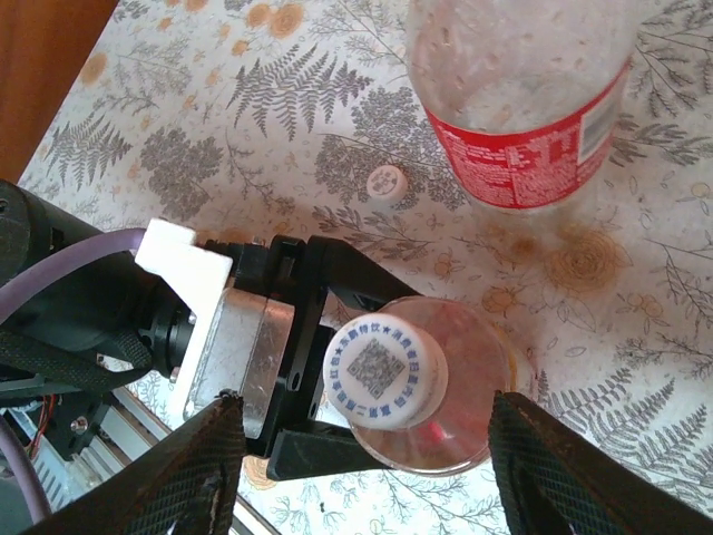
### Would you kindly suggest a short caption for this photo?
Robot gripper at work on a botanical-print tabletop

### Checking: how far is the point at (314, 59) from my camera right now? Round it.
approximately 40 cm

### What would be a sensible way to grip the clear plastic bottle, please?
Gently, to avoid crushing it.

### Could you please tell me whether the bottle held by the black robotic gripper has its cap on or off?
The bottle in the gripper has its cap on.

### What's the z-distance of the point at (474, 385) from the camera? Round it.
approximately 14 cm

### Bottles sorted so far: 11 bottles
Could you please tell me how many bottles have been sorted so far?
So far, 11 bottles have been sorted.

